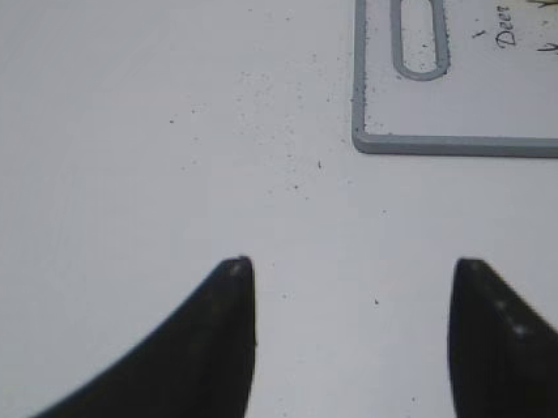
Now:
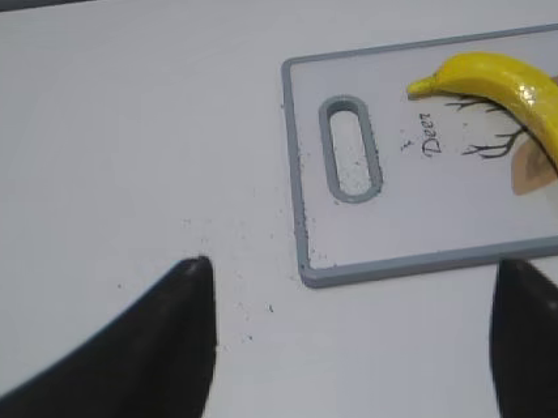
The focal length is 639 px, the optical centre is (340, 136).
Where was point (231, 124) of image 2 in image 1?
out of view
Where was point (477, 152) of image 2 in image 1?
[554, 50]
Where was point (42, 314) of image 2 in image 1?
[93, 136]
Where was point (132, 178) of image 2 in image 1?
[194, 27]
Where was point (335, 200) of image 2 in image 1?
[398, 75]
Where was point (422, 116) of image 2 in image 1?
[500, 9]
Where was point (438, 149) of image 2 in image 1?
[513, 42]
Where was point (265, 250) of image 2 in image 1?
[321, 112]
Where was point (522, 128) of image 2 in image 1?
out of view
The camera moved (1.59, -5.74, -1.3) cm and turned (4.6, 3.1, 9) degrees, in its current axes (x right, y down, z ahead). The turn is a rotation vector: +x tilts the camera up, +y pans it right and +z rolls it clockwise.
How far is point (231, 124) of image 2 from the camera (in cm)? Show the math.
Match in image 1: out of view, so can't triangulate
Depth ~ 54.0 cm
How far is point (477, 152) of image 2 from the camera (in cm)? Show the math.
Match in image 1: (554, 50)
Lens distortion: small
Without the rotation = (554, 50) rotated by (-4.6, -3.1, -9) degrees = (503, 74)
Disparity in y = 74 - 152 = -78 px
Pixels from centre = 74 - 136 = -62 px
Depth = (focal length * move down - pixels from centre * move ahead) / disparity = (639 * (-5.74) - (-62) * (-1.3)) / (-78) = (-3667.86 - 80.6) / (-78) = -3748.46 / (-78) = 48.1 cm
